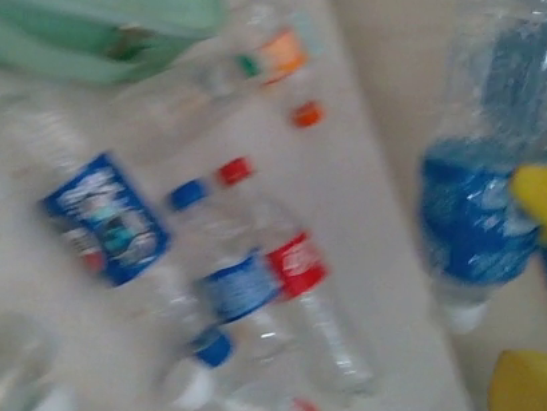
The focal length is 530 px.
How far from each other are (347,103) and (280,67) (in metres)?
0.198

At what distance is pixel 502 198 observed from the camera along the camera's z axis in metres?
0.285

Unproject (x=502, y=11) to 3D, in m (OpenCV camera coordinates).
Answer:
(0.111, -0.095, 0.261)

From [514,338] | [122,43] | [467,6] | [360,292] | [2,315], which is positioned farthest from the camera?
[514,338]

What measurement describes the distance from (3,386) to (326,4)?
685 millimetres

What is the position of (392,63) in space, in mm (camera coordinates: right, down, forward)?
(178, -215, 802)

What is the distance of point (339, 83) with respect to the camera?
0.731 m

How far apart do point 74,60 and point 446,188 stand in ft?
0.854

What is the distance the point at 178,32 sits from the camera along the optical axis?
39.0 cm

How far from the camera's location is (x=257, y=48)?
0.562 m

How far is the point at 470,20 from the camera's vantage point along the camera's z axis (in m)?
0.273

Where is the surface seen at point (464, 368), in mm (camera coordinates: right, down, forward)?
(273, 233, 786)

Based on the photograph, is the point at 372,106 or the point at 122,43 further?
the point at 372,106

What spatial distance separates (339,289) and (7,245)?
357mm

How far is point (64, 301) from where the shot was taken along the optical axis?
1.143 feet

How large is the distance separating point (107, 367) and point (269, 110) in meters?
0.337

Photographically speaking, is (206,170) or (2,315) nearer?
(2,315)

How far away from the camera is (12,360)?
0.273 m

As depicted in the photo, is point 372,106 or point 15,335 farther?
point 372,106

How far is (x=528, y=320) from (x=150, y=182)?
1.817 ft

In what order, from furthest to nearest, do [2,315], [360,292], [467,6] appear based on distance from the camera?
[360,292] → [2,315] → [467,6]

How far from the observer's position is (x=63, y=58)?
352mm

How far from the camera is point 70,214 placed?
0.326 meters
